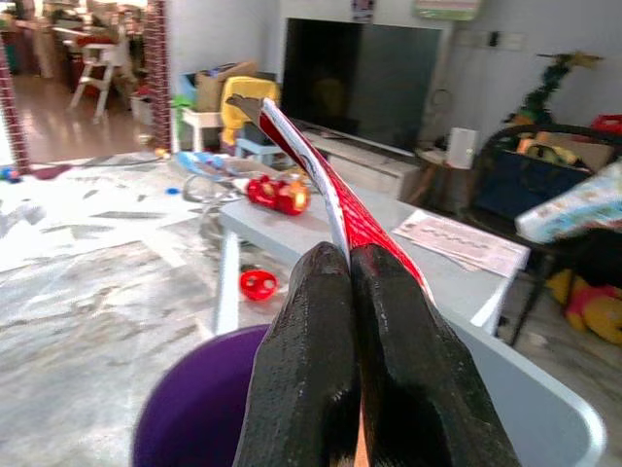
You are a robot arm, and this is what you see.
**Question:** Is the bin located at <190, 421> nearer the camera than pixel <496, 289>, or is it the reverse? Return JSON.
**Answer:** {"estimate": "bin located at <190, 421>"}

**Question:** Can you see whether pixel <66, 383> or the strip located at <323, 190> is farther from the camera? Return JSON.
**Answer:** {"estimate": "pixel <66, 383>"}

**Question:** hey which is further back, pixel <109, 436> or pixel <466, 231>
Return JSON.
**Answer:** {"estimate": "pixel <466, 231>"}

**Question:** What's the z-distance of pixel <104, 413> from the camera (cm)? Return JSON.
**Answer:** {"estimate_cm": 103.1}

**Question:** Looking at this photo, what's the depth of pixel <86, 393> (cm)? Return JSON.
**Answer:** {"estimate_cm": 107.6}

